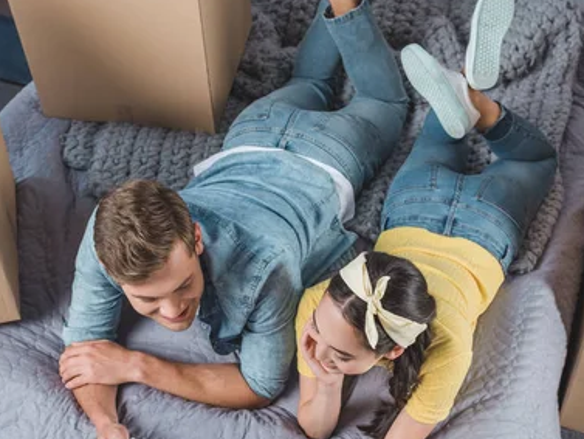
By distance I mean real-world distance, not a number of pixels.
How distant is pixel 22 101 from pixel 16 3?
258 millimetres

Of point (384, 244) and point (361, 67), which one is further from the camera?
point (361, 67)

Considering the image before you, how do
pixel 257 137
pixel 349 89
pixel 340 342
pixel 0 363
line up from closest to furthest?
pixel 340 342 < pixel 0 363 < pixel 257 137 < pixel 349 89

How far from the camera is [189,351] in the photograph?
1.25m

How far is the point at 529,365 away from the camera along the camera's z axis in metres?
1.18

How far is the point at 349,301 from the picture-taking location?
957 millimetres

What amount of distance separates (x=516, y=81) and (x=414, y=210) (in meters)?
0.48

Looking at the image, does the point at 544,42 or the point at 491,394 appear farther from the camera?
the point at 544,42

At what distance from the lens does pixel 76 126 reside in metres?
1.56

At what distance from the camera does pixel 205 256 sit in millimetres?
1105

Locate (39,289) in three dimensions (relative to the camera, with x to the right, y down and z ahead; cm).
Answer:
(-41, 11, 131)

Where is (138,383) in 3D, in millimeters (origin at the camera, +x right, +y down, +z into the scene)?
(-224, 240, 1179)

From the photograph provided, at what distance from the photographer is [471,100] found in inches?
54.0

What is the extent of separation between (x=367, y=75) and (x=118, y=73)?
0.46 meters

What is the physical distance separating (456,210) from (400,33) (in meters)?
0.54

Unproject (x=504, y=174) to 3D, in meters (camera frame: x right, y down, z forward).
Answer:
(0.36, -0.08, 1.40)

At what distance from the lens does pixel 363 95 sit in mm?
1565

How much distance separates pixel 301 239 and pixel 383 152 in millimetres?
364

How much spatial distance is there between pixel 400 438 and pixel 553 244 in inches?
20.4

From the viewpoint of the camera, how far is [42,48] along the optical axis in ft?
4.88

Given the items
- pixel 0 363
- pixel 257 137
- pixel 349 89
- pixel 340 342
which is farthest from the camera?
pixel 349 89

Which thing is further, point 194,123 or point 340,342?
point 194,123

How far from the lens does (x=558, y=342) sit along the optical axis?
1259mm
